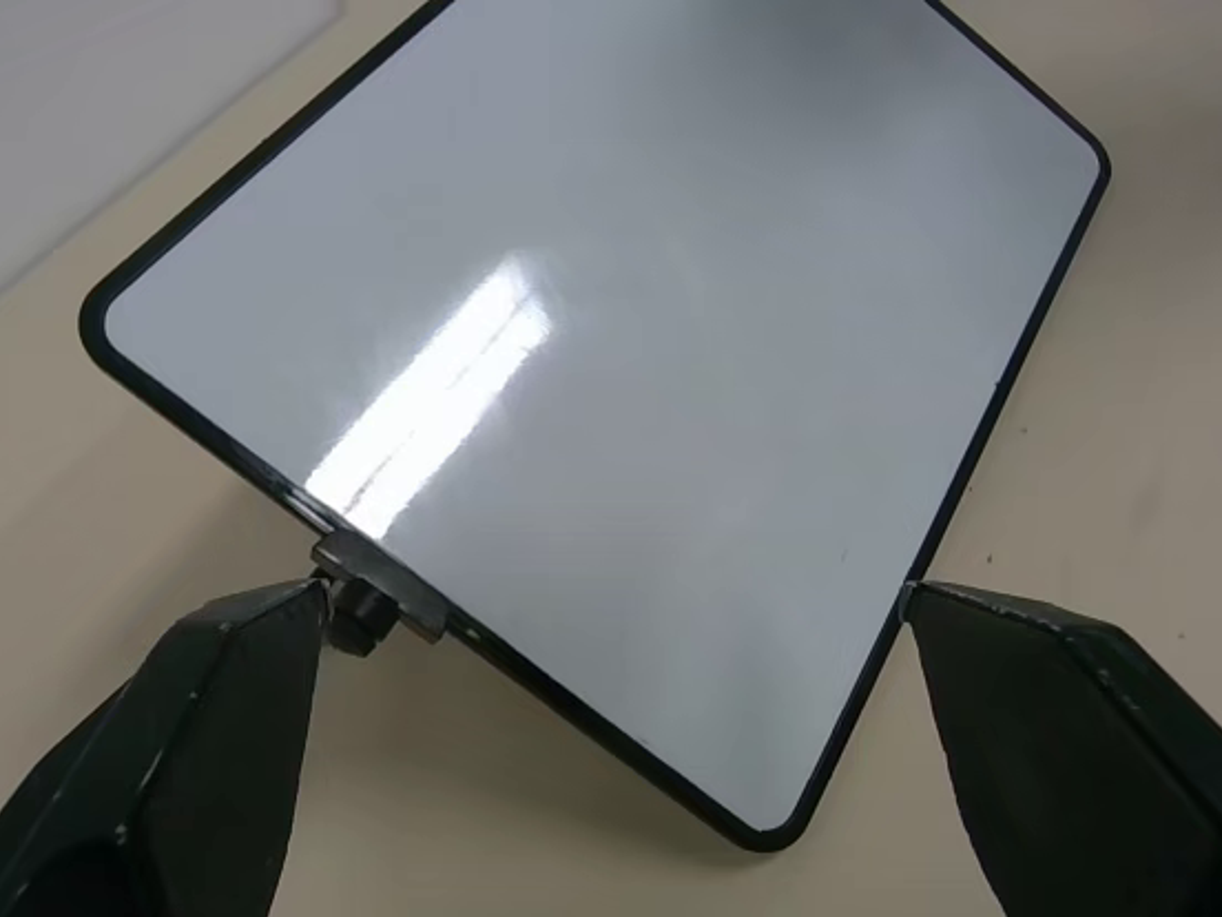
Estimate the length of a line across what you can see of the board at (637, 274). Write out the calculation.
True span ≈ 18.9 cm
Edges: (359, 65), (952, 510)
Span in the image = √((952 − 359)² + (510 − 65)²) = 741 px
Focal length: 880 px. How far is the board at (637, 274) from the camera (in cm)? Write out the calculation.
Distance = focal length × true span ÷ span in the image = 880 × 18.9 ÷ 741 = 22.4 cm
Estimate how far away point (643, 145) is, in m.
0.232
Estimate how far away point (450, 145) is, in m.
0.210
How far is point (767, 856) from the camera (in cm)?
20.1
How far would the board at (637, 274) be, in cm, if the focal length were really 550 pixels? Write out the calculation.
Distance = focal length × true span ÷ span in the image = 550 × 18.9 ÷ 741 = 14.0 cm
